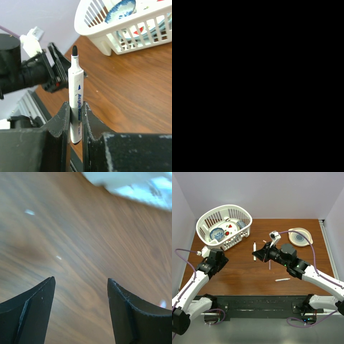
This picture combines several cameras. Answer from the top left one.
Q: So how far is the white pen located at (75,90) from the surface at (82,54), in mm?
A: 532 millimeters
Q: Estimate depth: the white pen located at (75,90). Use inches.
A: 4.8 inches
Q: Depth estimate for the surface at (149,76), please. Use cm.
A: 42.6 centimeters
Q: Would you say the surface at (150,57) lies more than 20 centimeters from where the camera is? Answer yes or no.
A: yes
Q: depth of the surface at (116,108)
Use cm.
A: 43.5 centimeters
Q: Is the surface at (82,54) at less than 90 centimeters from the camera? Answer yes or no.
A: yes
